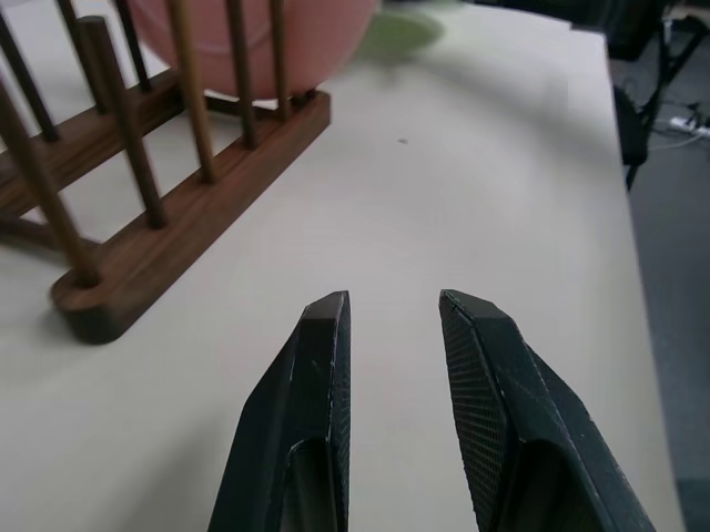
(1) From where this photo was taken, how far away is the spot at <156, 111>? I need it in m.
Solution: approx. 0.281 metres
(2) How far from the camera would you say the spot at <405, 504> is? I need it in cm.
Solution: approx. 12.0 centimetres
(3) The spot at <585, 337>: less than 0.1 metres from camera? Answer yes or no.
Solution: no
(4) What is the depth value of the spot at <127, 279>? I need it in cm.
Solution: approx. 15.8 centimetres
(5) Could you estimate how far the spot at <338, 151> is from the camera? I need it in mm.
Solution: approx. 275 millimetres
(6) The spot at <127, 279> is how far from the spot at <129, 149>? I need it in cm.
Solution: approx. 4.7 centimetres
